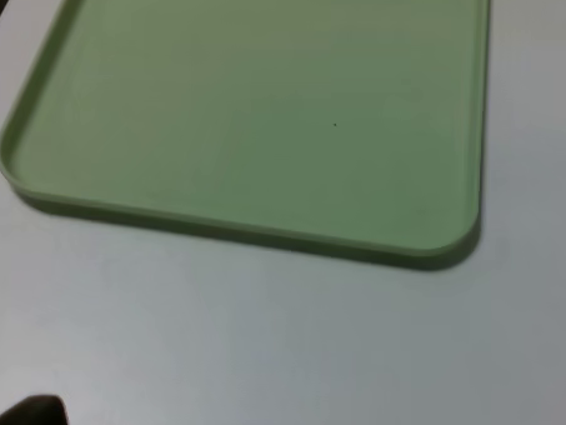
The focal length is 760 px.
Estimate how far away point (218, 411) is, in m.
0.35
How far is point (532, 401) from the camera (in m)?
0.36
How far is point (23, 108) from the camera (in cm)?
42.1
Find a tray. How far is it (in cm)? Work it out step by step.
Pixel: (256, 89)
Endpoints: (22, 92), (484, 111)
Size in pixels = √((484 - 22)² + (111 - 92)²) = 462 px
True size ≈ 26.0 cm
Depth = focal length · true size / size in pixels = 760 · 26.0 / 462 = 42.8 cm
